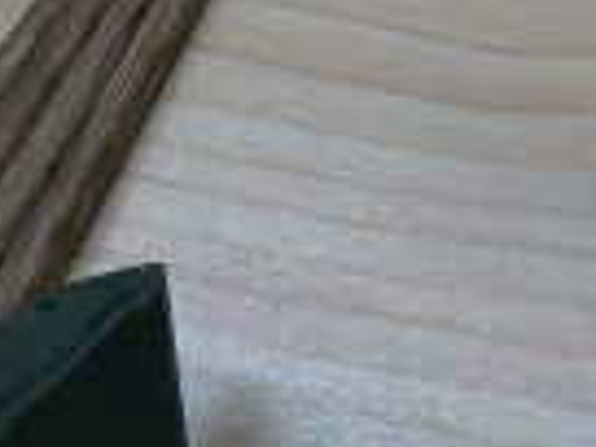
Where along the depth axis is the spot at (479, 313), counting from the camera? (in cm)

10.4

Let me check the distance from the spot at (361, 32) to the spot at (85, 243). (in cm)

4.2

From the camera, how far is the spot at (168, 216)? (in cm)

11.9

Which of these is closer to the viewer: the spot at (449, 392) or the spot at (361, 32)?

spot at (449, 392)

